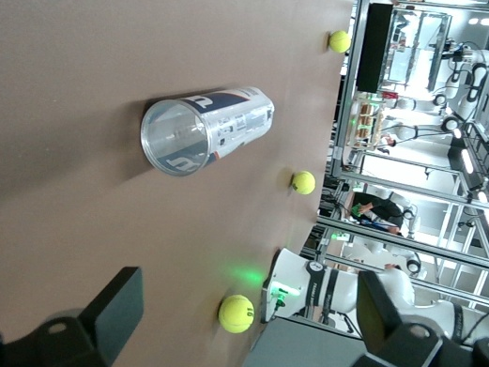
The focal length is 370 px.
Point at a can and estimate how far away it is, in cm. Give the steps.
Pixel: (206, 129)
Endpoints: (202, 95), (213, 160)
Size in the image = √((213 − 202)² + (160 − 95)²) = 66 px
Physical size ≈ 6.7 cm
Distance = focal length × physical size / size in the image = 370 × 6.7 / 66 = 37.6 cm
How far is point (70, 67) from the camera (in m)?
0.26
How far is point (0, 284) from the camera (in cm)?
24.3
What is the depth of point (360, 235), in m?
1.68
